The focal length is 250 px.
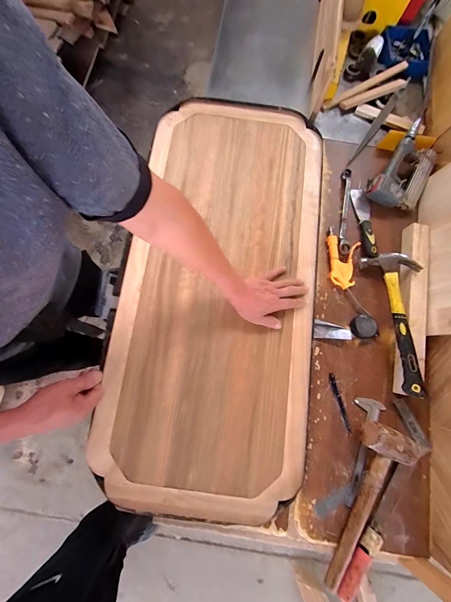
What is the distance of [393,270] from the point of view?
619mm

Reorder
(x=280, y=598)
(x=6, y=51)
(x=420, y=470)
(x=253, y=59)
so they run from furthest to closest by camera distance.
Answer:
(x=280, y=598)
(x=253, y=59)
(x=420, y=470)
(x=6, y=51)

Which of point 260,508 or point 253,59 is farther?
point 253,59

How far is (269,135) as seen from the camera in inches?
26.84

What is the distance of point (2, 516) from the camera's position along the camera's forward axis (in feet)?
3.975

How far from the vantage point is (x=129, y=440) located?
52.7 cm

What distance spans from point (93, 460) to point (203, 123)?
0.843 metres

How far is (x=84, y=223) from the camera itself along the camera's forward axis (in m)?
1.437

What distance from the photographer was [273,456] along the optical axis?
514 mm

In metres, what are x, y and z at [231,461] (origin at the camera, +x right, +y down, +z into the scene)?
(0.013, 0.328, 0.518)

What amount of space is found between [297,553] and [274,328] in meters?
1.215

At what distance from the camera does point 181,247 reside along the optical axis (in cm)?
38.2

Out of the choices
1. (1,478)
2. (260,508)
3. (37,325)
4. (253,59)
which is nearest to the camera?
(37,325)

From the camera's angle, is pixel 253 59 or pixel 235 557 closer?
pixel 253 59

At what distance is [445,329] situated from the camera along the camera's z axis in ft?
1.825

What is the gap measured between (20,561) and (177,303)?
4.867 ft

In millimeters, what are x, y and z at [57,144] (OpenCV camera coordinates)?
(-142, -132, 213)

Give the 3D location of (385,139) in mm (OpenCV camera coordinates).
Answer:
(458, -464, 725)

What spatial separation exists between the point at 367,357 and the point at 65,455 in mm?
1462

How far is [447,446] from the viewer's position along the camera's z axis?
53.5cm

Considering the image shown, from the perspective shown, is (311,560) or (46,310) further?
(311,560)

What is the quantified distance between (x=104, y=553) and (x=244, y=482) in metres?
0.699

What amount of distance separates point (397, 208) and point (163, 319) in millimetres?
691
